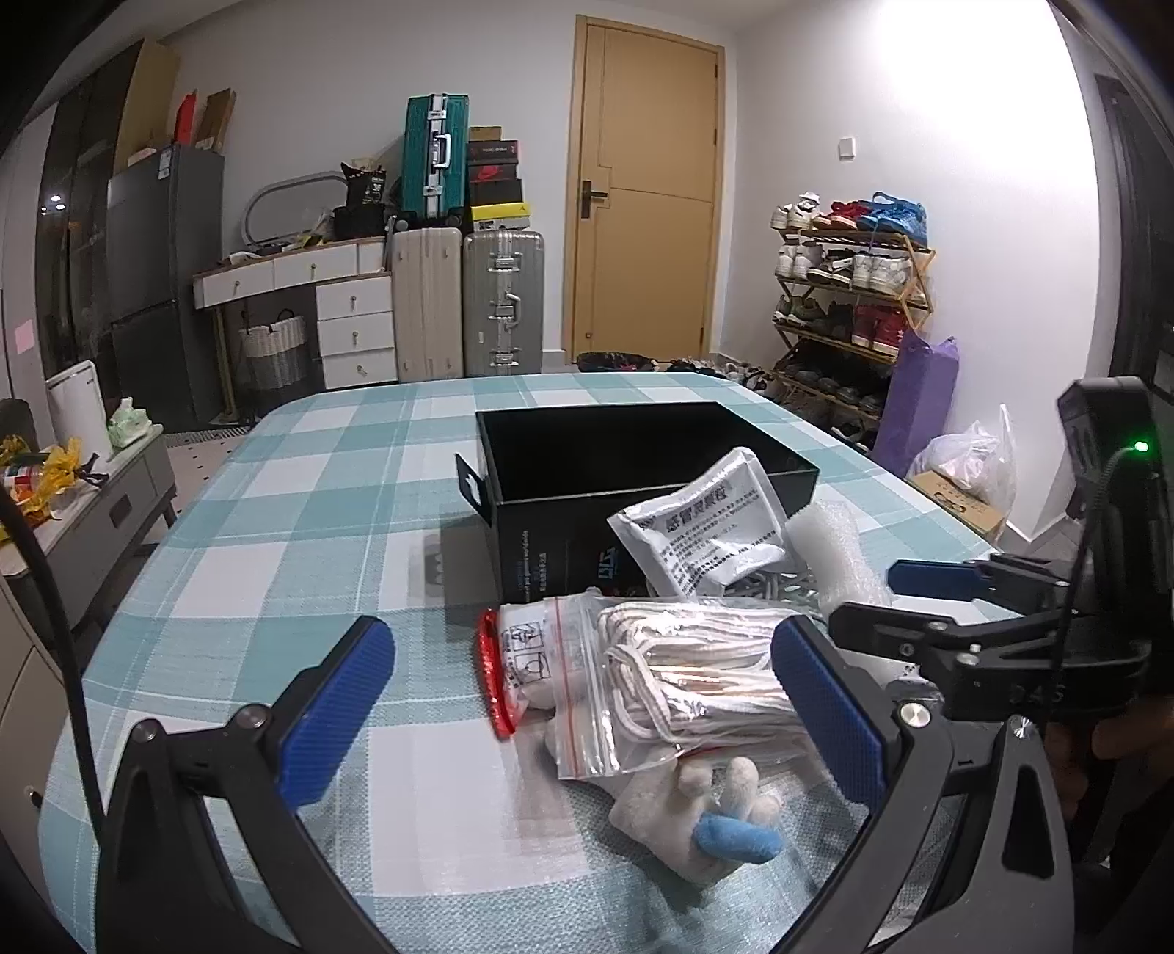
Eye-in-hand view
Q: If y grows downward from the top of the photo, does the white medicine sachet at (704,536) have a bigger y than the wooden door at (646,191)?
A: Yes.
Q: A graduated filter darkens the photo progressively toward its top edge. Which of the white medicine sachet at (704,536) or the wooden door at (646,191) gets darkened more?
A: The wooden door.
